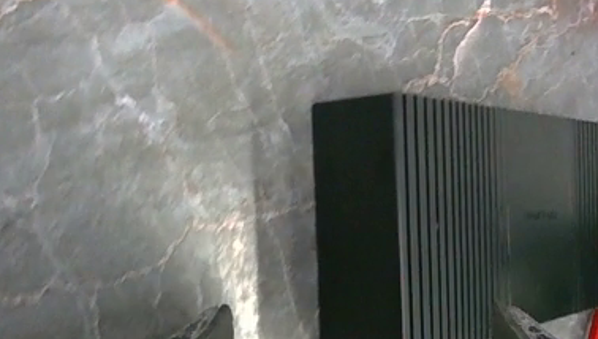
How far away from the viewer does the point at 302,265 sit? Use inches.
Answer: It's about 6.9 inches away.
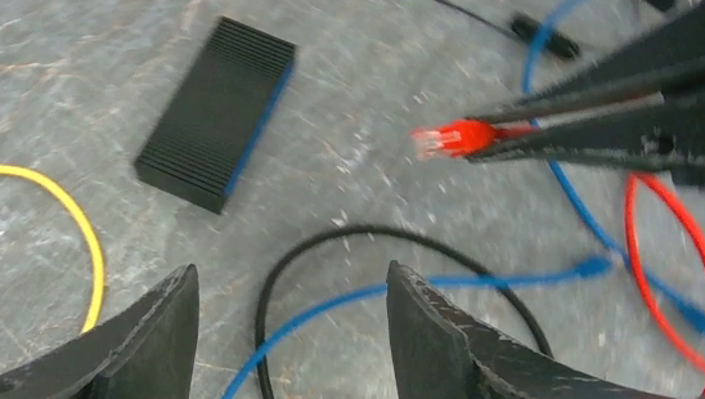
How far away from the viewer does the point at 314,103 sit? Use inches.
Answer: It's about 17.3 inches away.
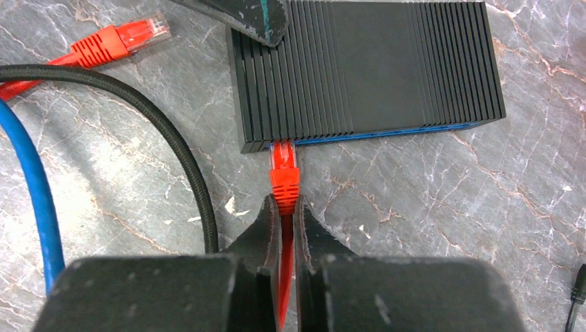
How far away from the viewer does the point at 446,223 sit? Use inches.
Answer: It's about 7.0 inches away.
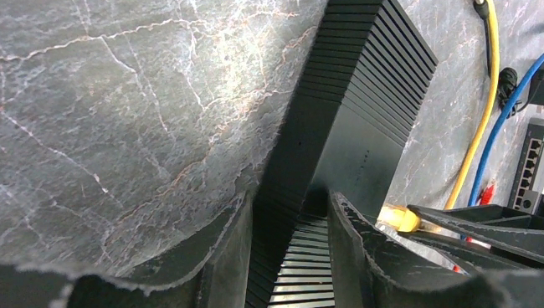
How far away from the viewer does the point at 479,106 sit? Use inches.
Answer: It's about 12.9 inches away.
